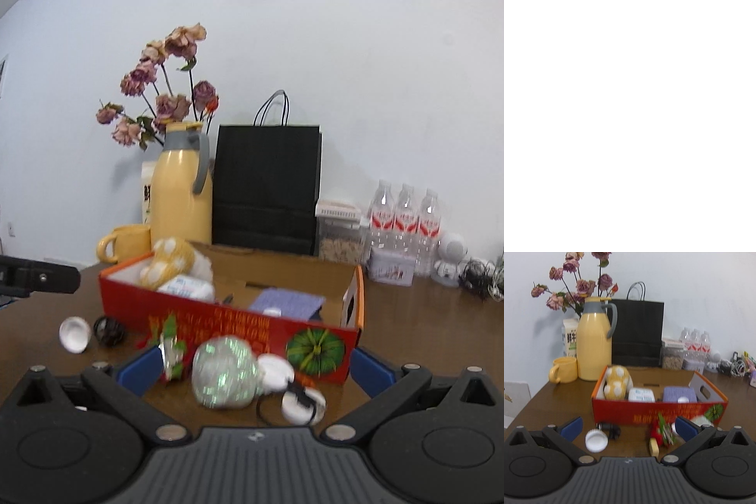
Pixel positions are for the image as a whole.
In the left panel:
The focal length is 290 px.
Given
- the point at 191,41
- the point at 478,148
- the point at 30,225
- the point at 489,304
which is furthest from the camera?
the point at 30,225

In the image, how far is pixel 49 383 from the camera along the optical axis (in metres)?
0.064

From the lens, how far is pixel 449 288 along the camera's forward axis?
0.577 meters

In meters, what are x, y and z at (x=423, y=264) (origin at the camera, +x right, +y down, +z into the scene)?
(0.435, 0.023, 0.641)

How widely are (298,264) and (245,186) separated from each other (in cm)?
28.0

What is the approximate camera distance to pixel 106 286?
1.118 feet

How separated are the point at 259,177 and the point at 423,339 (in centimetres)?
48.9

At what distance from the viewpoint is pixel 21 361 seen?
0.250m

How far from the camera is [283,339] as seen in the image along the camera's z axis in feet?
0.895

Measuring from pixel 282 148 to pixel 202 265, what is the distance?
342mm

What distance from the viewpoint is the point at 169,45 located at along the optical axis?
45.2 cm

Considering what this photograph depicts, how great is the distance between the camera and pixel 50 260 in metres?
1.146

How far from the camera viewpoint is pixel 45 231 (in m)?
1.117

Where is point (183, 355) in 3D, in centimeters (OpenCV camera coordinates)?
(-7.0, 10.4, 27.4)

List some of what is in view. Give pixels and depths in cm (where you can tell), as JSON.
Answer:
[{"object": "jar", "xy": [337, 232], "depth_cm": 61.8}, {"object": "red cardboard box", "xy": [241, 321], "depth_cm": 28.3}, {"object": "black cord", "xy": [300, 402]}, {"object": "glittery ball", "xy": [225, 371], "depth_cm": 21.8}]

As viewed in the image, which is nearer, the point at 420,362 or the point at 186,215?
the point at 420,362

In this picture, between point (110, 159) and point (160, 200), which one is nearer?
point (160, 200)

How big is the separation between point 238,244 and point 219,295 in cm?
24.9
